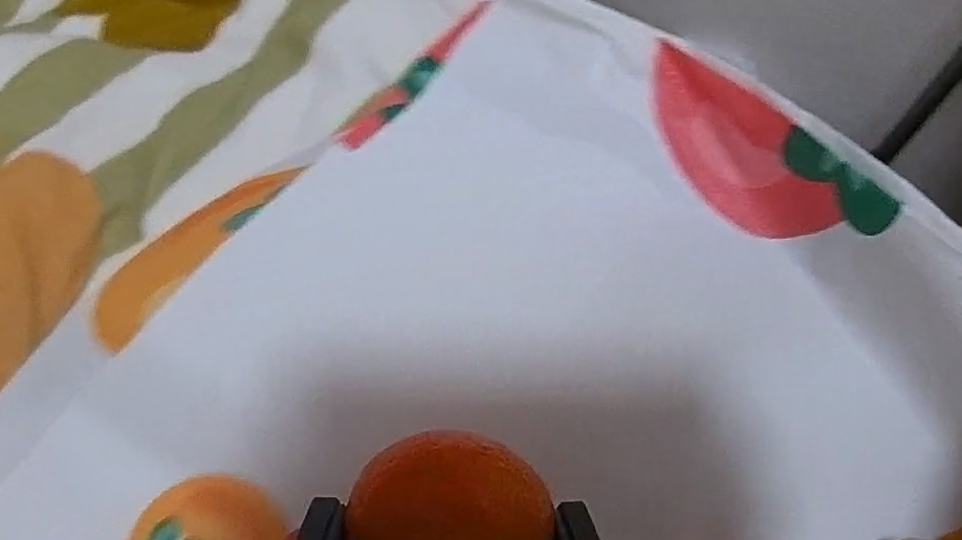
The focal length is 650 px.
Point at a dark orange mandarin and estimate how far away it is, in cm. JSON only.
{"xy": [451, 518], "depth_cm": 10.3}
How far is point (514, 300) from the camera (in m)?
0.160
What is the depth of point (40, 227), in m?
0.358
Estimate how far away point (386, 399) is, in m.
0.148
